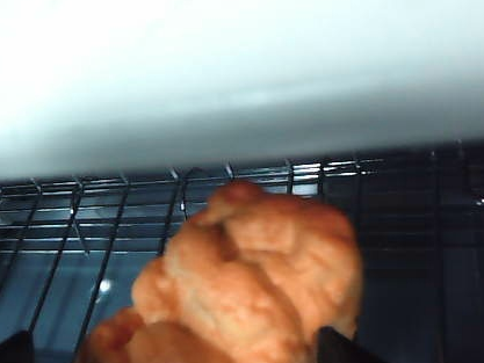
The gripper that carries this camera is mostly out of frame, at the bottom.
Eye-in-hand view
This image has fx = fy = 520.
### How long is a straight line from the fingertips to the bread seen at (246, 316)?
Roughly 2 centimeters

